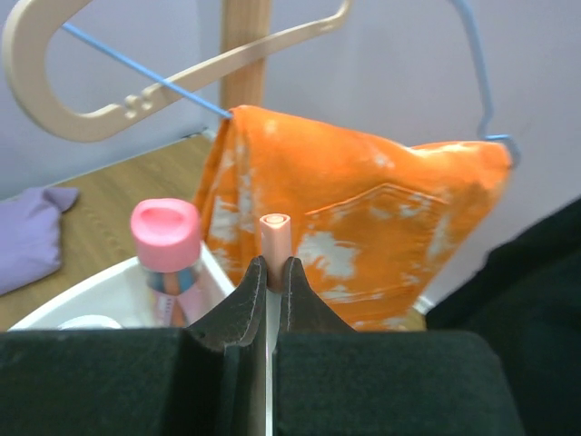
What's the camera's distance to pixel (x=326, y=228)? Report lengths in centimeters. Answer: 31 centimeters
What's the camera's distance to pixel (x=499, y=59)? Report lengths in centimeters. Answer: 39 centimeters
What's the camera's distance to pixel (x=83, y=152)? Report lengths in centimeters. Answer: 74 centimeters
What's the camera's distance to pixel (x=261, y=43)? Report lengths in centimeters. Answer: 33 centimeters
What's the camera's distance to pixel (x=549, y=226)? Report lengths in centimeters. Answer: 23 centimeters
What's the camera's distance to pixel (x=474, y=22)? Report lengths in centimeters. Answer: 39 centimeters
